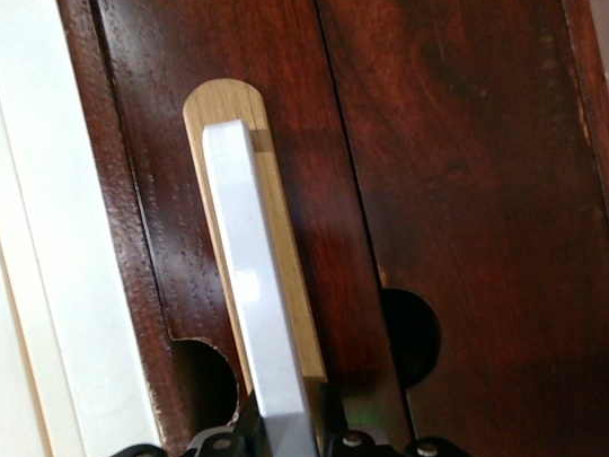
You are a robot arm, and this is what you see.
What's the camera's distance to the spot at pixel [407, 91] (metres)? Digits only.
0.170

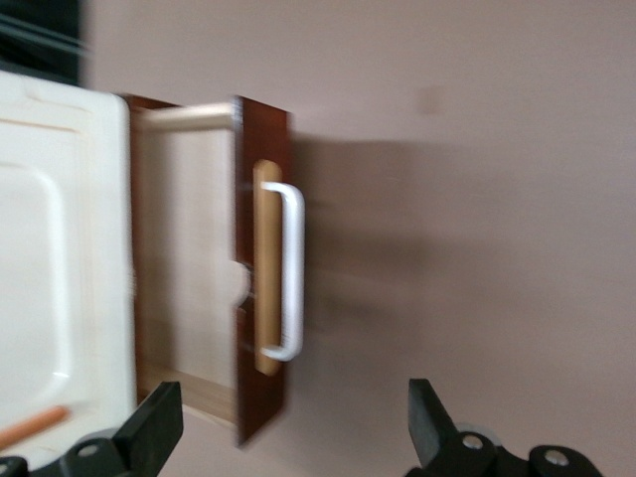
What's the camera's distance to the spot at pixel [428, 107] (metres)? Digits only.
0.415

